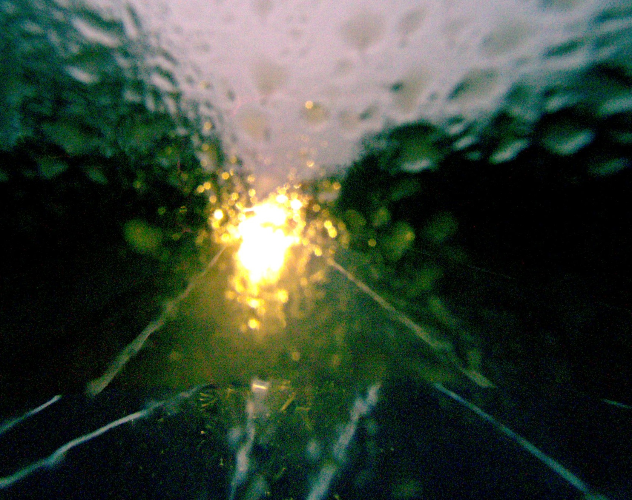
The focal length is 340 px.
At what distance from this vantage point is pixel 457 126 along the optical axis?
27.5 m

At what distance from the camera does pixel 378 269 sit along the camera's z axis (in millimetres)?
9267

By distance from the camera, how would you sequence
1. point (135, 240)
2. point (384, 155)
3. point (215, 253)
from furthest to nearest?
1. point (384, 155)
2. point (135, 240)
3. point (215, 253)

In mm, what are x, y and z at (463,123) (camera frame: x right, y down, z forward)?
(11203, -9738, 27487)

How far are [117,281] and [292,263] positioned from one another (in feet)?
15.6

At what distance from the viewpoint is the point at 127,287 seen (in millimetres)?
7716

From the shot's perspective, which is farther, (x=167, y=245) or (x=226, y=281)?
(x=167, y=245)

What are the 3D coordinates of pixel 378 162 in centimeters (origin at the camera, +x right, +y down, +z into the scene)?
(590, -842, 3349)

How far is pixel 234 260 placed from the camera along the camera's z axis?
10.6 meters

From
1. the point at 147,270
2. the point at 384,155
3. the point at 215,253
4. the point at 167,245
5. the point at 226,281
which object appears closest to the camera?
the point at 226,281

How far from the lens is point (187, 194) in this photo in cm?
3974

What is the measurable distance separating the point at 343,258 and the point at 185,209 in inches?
1271

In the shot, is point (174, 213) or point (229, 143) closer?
point (174, 213)

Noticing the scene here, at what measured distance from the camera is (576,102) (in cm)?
1400

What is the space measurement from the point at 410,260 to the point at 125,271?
8.54 meters

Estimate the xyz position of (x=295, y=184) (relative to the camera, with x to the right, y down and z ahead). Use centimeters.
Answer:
(-420, -1353, 7028)

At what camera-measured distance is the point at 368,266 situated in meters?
9.58

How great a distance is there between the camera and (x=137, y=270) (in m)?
9.93

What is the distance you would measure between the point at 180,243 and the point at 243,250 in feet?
21.4

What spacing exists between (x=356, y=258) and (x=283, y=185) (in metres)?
61.3

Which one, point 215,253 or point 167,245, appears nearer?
point 215,253

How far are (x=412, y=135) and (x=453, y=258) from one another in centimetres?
2494

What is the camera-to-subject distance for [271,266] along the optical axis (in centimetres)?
944
